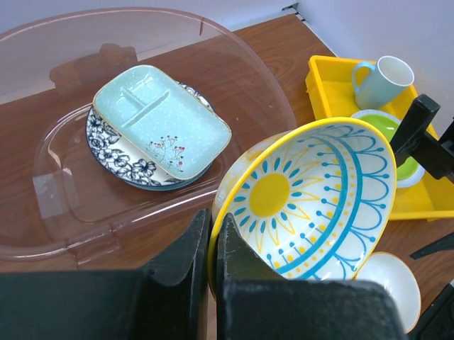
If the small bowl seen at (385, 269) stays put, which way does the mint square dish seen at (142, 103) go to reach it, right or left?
right
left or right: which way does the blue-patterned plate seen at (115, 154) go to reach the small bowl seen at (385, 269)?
right
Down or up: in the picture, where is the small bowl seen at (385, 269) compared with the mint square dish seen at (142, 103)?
down
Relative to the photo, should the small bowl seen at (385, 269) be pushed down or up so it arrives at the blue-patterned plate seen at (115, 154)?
up
